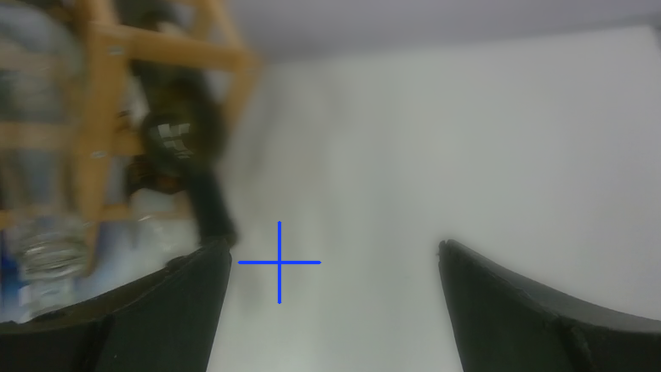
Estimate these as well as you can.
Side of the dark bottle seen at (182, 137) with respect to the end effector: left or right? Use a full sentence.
For alignment with the dark bottle seen at (182, 137), the direction of travel is left.
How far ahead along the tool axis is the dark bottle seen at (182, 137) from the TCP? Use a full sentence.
The along-axis distance from the fingertips to the dark bottle seen at (182, 137) works out to 146 millimeters.
